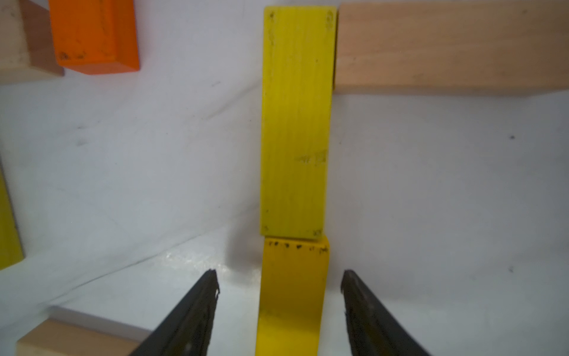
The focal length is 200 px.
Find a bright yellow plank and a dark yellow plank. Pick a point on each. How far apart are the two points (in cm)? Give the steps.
Bright yellow plank: at (295, 123), depth ≈ 8.1 cm
Dark yellow plank: at (292, 296), depth ≈ 9.0 cm
Offset in the image plane ≈ 7.1 cm
Depth offset = 9.0 - 8.1 = 0.9 cm
Distance = √(offset in the image plane² + depth offset²) = √(7.1² + 0.9²) = 7.2 cm
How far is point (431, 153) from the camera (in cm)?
9.2
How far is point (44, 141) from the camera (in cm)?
10.2
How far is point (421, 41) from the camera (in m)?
0.076
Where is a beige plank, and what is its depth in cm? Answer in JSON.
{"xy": [446, 45], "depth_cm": 7.5}
